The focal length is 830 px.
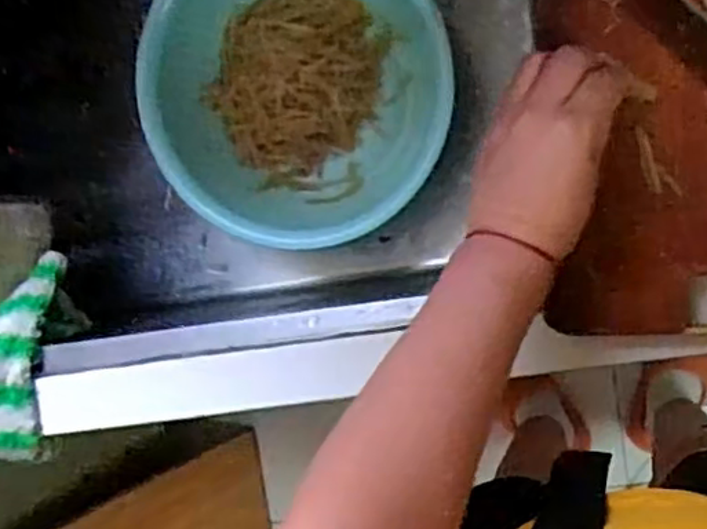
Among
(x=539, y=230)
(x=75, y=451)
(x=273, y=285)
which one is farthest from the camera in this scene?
(x=75, y=451)

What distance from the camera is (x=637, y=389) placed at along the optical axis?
1191 mm

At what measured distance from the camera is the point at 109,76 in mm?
762

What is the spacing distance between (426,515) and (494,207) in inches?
6.62

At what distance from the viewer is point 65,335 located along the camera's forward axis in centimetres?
64.8

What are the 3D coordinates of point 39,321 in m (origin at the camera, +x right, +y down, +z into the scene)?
(-0.207, 0.041, 0.593)

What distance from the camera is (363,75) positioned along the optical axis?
739mm

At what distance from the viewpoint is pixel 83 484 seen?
3.273 feet

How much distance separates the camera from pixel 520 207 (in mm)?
415

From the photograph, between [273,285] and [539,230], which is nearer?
[539,230]

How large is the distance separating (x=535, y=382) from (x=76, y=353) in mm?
760

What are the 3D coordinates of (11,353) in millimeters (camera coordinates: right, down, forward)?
(-219, 60, 580)

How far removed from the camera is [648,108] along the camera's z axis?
0.459 meters

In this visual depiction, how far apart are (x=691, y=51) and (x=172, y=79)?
41.6 cm

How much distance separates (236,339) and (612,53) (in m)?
0.295

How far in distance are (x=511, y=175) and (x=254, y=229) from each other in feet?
1.181

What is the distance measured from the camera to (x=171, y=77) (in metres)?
0.706

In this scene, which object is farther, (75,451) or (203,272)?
(75,451)

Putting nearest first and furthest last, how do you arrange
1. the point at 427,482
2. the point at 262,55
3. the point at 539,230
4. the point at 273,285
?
the point at 427,482 < the point at 539,230 < the point at 262,55 < the point at 273,285

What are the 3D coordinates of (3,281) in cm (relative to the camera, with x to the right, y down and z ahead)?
(-23.6, 1.4, 61.5)

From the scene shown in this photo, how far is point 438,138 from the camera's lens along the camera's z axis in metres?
0.669

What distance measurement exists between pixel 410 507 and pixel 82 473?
0.771 meters
